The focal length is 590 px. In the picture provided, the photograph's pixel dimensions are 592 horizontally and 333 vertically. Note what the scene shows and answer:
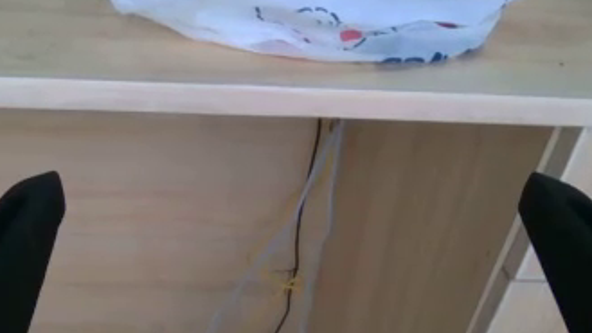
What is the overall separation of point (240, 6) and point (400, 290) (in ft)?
1.300

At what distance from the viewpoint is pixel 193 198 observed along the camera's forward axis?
0.937 meters

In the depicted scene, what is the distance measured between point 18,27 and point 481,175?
0.364 metres

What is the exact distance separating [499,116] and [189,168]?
1.978 feet

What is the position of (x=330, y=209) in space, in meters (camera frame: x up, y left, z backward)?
(-0.069, -0.051, -0.926)

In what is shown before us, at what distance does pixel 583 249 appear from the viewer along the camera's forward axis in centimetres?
11.1

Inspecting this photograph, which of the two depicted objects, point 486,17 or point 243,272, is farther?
point 243,272

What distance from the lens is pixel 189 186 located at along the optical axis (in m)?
0.922

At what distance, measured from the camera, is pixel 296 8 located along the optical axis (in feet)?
1.190

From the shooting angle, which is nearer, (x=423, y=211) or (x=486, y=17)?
(x=486, y=17)

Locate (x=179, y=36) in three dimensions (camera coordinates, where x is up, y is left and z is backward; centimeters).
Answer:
(8.6, 8.0, -39.5)

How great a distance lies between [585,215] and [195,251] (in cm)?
91.9

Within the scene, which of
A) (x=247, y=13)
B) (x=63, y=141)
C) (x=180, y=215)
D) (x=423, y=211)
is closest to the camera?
(x=247, y=13)

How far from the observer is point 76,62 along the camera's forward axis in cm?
35.0

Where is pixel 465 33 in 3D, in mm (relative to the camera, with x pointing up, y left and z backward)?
(85, -108, -396)

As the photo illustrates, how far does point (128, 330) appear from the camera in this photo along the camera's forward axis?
1095mm

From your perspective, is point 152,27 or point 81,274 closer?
point 152,27

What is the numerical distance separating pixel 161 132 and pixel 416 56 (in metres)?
0.549

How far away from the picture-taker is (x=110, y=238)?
37.98 inches

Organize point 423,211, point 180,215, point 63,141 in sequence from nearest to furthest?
point 423,211
point 63,141
point 180,215

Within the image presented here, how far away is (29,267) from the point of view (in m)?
0.106

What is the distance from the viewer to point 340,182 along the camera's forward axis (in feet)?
2.861

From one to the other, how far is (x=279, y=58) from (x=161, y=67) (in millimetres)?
76
